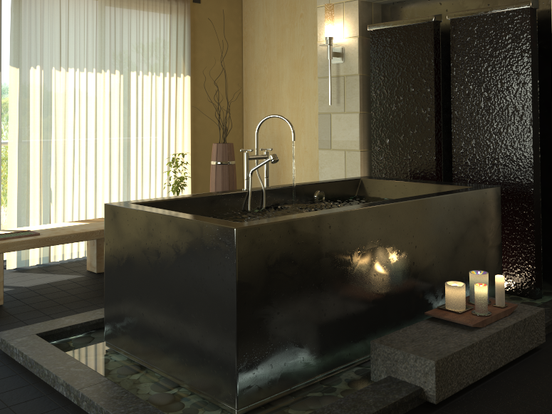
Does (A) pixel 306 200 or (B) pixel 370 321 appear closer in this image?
(B) pixel 370 321

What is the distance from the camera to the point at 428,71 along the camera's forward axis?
4504 millimetres

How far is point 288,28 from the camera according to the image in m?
5.94

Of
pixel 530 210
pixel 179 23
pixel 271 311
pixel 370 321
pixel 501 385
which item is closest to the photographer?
pixel 271 311

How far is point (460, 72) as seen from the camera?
432 cm

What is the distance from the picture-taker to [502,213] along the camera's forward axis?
13.8ft

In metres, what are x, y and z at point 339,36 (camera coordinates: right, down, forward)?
(0.51, -1.37, 5.06)

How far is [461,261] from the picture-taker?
363 cm

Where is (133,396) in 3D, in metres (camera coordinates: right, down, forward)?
(-0.58, 0.78, 2.60)

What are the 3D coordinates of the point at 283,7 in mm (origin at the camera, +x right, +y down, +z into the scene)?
(68, -1889, 5970)

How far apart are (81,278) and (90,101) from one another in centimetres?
153

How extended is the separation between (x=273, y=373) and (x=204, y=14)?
14.2 feet

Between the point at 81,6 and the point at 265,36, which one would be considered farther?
the point at 265,36

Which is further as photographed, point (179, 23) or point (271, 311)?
point (179, 23)

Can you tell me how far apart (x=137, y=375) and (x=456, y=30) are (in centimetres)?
305

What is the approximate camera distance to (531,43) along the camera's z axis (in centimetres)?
395

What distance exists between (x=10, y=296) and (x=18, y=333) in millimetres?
1092

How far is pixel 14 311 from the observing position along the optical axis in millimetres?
4005

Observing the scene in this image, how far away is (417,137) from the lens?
464cm

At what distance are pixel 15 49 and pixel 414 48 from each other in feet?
9.95

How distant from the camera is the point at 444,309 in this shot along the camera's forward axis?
3.16 m

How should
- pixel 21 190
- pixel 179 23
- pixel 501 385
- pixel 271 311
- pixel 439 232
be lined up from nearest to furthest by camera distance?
pixel 271 311
pixel 501 385
pixel 439 232
pixel 21 190
pixel 179 23

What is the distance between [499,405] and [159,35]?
4.36 meters
